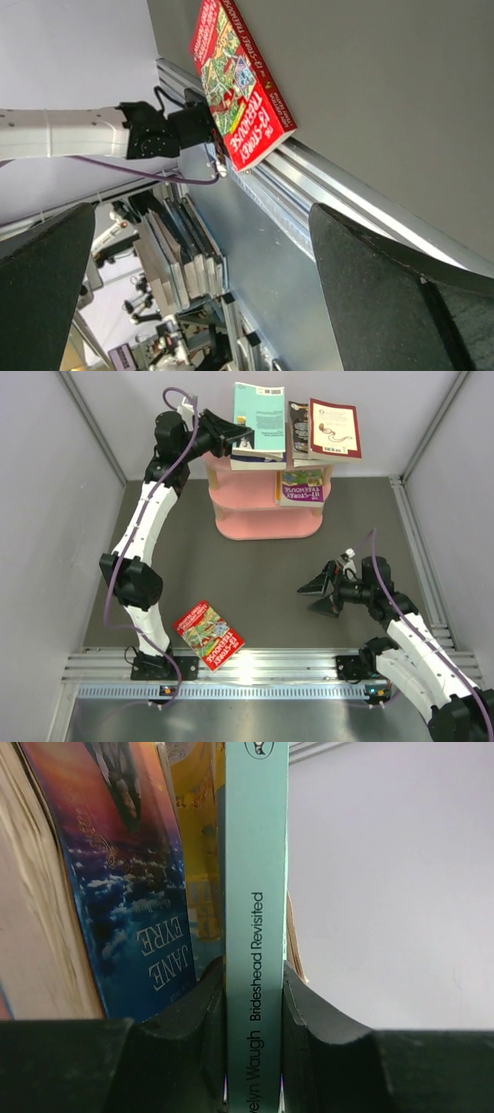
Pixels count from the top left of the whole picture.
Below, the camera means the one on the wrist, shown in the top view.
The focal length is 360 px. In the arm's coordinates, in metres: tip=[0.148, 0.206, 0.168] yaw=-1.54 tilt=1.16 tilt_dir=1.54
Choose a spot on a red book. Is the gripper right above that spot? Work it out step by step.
Red book: at (240, 83)
Spot straight below the gripper: (468, 114)
Offset right in the picture ~ -0.222 m
Offset up in the picture ~ -0.118 m (measured in the arm's xy plane; from this camera angle, the point appears above the landing spot)
Picture right, in the arm's axes = (cos(yaw), sin(yaw)) = (cos(-1.54), sin(-1.54)) = (0.031, -1.000)
Picture up, in the arm's axes = (-sin(yaw), cos(yaw)) = (1.000, 0.031)
Move = offset right * picture right + offset up * picture up = -0.222 * (0.031, -1.000) + (-0.118) * (1.000, 0.031) = (-0.125, 0.218) m
Goal = tip + move = (0.148, 0.206) + (-0.125, 0.218) = (0.023, 0.424) m
Distance to move = sqrt((-0.125)**2 + 0.218**2) = 0.251 m
Lined up (within 0.02 m)? 0.251 >= 0.02, so no
